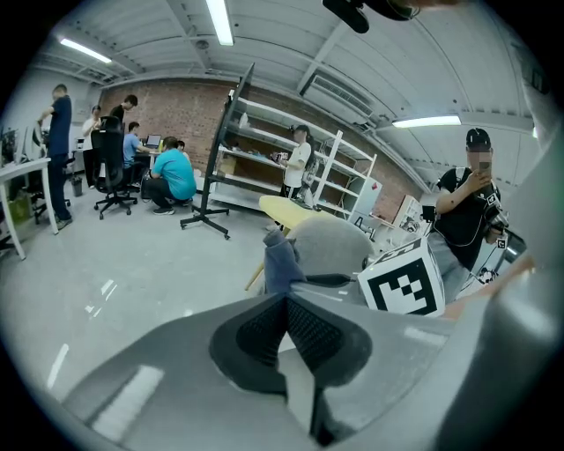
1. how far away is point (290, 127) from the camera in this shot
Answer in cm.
213.6 cm
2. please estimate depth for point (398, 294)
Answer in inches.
3.4 in
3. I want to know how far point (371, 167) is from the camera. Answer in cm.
224.8 cm
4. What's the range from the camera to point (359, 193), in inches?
98.8 in
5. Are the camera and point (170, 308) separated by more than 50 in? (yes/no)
no
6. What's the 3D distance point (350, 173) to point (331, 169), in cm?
41.7 cm
